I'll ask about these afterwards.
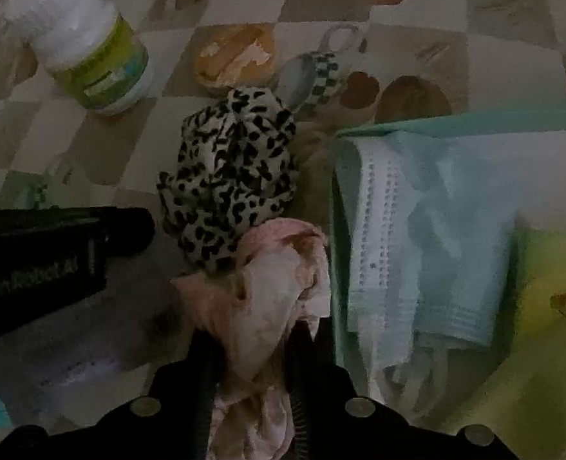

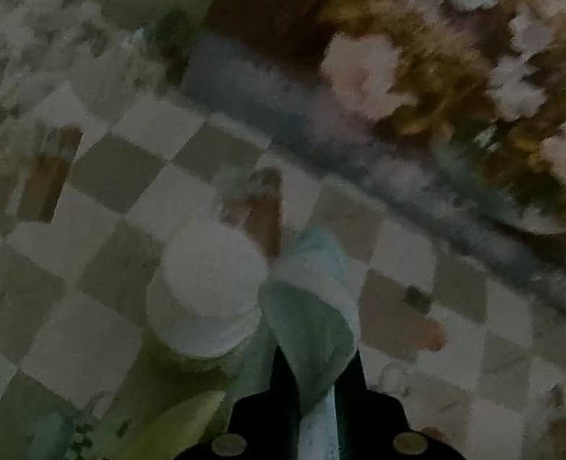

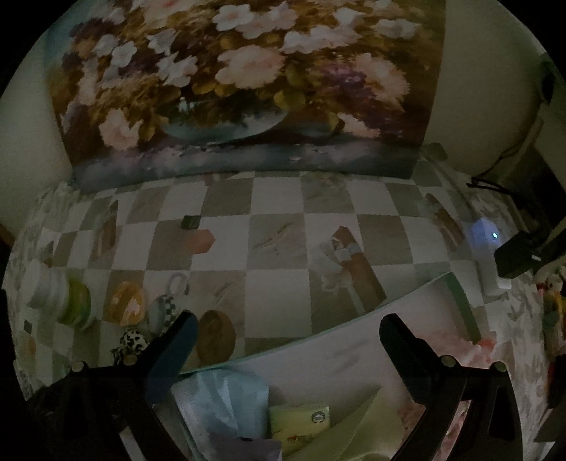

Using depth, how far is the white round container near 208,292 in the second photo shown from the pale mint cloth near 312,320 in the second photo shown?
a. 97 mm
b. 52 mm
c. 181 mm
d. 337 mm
a. 97 mm

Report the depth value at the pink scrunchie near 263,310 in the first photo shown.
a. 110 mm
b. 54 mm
a. 110 mm

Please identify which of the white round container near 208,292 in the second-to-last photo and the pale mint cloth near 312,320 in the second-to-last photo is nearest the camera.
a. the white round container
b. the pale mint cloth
b. the pale mint cloth

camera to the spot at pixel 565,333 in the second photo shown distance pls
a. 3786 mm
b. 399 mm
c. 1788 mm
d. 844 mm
b. 399 mm

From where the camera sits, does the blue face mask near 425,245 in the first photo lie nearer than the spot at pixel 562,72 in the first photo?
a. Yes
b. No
a. Yes

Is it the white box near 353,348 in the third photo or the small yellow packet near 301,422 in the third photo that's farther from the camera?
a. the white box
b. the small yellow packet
a. the white box

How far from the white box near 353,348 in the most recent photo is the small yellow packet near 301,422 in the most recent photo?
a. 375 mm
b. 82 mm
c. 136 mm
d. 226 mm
b. 82 mm

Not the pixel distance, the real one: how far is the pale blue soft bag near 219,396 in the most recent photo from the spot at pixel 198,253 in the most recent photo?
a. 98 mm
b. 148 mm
b. 148 mm

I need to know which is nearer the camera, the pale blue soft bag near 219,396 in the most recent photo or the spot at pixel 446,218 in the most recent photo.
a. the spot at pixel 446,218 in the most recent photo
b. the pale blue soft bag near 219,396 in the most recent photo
b. the pale blue soft bag near 219,396 in the most recent photo

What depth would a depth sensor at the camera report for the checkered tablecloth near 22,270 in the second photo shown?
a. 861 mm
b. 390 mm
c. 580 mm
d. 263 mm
d. 263 mm

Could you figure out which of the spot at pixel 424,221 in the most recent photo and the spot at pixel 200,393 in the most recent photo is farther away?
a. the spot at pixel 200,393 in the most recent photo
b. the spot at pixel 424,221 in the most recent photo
b. the spot at pixel 424,221 in the most recent photo

